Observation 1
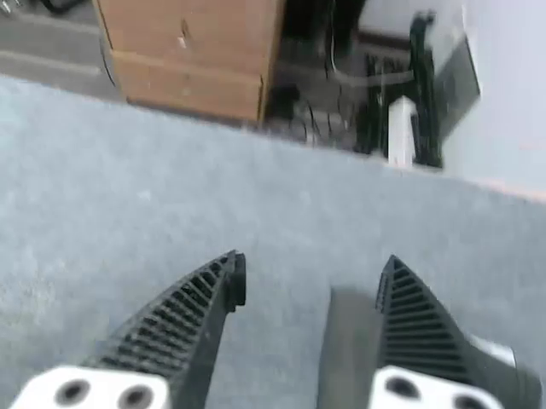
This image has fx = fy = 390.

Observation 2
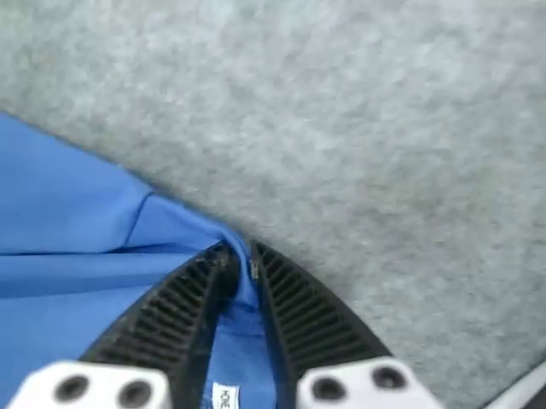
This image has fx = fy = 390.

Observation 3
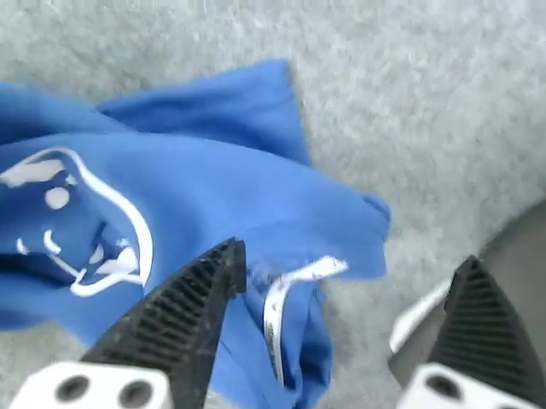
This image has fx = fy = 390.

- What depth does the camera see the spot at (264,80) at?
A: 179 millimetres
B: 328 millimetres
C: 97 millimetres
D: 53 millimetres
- A: 179 millimetres
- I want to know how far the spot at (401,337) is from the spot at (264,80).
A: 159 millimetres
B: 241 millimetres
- A: 159 millimetres
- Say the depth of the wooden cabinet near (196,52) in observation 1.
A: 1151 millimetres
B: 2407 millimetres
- A: 1151 millimetres
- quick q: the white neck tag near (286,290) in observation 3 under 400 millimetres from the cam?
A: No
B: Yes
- B: Yes
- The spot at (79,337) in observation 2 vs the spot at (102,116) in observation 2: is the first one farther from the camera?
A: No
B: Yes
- B: Yes
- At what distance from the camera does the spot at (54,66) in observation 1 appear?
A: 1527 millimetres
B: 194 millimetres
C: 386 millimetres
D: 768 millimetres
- A: 1527 millimetres
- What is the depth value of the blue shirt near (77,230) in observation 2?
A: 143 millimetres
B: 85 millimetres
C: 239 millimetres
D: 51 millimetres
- A: 143 millimetres
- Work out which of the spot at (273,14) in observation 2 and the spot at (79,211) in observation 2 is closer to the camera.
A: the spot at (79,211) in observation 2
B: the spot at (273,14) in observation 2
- B: the spot at (273,14) in observation 2
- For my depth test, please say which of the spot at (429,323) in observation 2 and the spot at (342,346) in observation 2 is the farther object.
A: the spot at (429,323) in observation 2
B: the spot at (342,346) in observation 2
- A: the spot at (429,323) in observation 2
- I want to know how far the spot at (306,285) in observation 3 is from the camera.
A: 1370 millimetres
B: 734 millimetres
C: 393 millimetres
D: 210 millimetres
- D: 210 millimetres
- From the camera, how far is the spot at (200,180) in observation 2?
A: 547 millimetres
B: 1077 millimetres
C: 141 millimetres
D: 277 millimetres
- C: 141 millimetres
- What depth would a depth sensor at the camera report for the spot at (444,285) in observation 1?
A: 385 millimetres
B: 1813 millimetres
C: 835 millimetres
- A: 385 millimetres
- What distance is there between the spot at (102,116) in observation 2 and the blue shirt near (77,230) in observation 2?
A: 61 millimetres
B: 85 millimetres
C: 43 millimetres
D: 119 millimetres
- C: 43 millimetres
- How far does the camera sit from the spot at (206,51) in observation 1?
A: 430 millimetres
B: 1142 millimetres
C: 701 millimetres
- B: 1142 millimetres
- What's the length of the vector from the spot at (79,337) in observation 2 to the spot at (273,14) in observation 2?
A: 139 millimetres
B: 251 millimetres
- A: 139 millimetres
